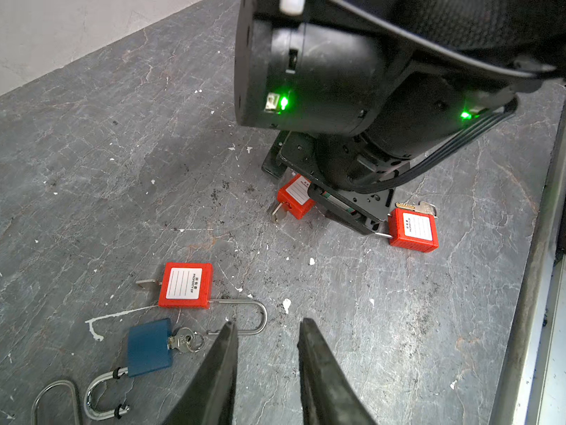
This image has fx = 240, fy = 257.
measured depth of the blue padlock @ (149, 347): 21 cm
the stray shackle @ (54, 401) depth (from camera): 20 cm
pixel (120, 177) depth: 29 cm
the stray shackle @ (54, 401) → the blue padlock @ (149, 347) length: 9 cm
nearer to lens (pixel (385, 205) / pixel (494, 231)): Pixel (385, 205)
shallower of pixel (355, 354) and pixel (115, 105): Pixel (355, 354)
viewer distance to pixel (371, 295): 26 cm
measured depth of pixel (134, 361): 20 cm
